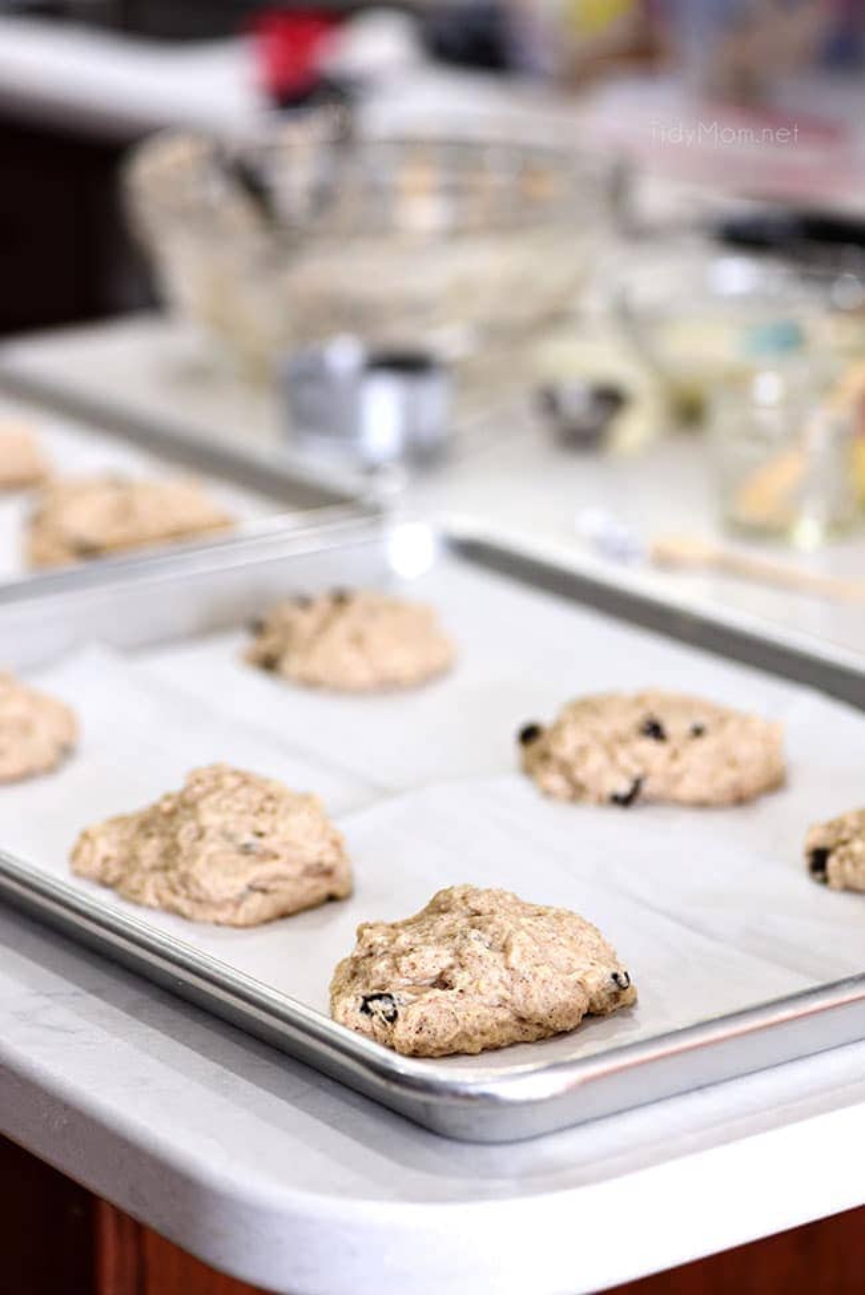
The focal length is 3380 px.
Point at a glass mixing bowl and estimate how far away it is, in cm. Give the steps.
Location: (365, 237)
Opposite edges: (137, 229), (592, 241)
Size in pixels = √((592 − 137)² + (241 − 229)²) = 455 px
Actual size ≈ 23.7 cm
Distance = focal length × actual size ÷ size in pixels = 3380 × 23.7 ÷ 455 = 176.1 cm
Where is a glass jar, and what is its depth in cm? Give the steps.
Location: (784, 452)
Opposite edges: (764, 360), (805, 548)
Size in pixels = √((805 − 764)² + (548 − 360)²) = 192 px
Actual size ≈ 8.9 cm
Distance = focal length × actual size ÷ size in pixels = 3380 × 8.9 ÷ 192 = 156.7 cm
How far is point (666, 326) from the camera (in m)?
1.69
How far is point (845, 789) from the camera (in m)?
1.31
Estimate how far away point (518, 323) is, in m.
1.75
